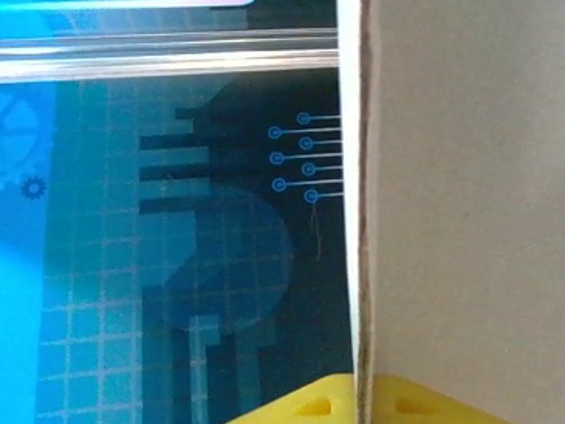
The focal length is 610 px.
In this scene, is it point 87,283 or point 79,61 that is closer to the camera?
point 87,283

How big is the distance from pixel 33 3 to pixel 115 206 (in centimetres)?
25.9

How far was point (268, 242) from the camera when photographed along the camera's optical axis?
748 mm

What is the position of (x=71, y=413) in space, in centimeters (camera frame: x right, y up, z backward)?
(-22.2, -21.5, -68.7)

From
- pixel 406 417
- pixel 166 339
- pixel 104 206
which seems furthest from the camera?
pixel 104 206

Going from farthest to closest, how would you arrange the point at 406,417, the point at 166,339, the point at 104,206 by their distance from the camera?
the point at 104,206, the point at 166,339, the point at 406,417

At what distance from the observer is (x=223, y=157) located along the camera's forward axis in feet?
2.577

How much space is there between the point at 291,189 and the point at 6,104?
38.0cm

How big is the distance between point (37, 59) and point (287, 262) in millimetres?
414

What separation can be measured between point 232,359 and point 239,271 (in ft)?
0.334

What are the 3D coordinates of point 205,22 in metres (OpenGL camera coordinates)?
(-0.098, 0.245, -0.790)

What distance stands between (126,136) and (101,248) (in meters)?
0.147

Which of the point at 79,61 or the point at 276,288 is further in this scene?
the point at 79,61

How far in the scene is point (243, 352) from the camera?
706mm

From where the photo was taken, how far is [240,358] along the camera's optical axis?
0.703 m

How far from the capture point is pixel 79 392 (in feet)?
2.278

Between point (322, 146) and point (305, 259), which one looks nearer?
point (305, 259)

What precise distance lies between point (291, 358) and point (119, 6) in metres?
0.469

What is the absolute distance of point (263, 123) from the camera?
0.801m

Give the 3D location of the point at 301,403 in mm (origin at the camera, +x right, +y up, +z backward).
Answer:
(3, -25, -82)

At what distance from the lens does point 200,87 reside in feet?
2.688

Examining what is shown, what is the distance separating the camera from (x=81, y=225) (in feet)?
2.484

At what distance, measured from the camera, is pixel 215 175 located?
30.59 inches
